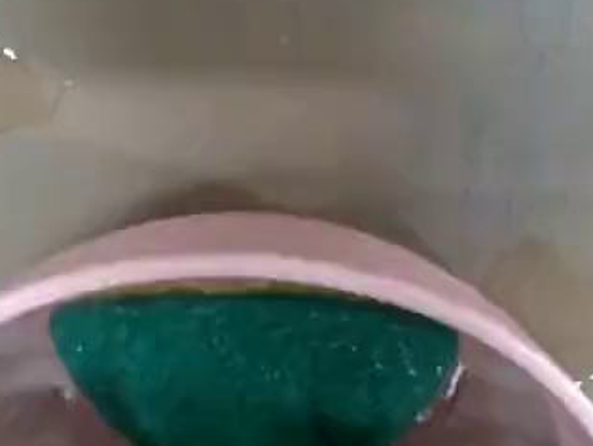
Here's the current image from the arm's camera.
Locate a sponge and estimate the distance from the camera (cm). 254,371, 12.2cm
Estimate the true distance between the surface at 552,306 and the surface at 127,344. 9.0cm.
